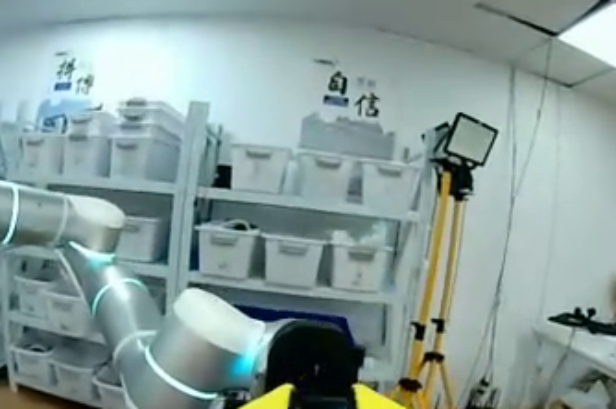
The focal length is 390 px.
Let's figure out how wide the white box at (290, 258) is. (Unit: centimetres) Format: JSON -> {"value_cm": 25}
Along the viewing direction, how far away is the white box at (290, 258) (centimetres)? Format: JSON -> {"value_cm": 179}
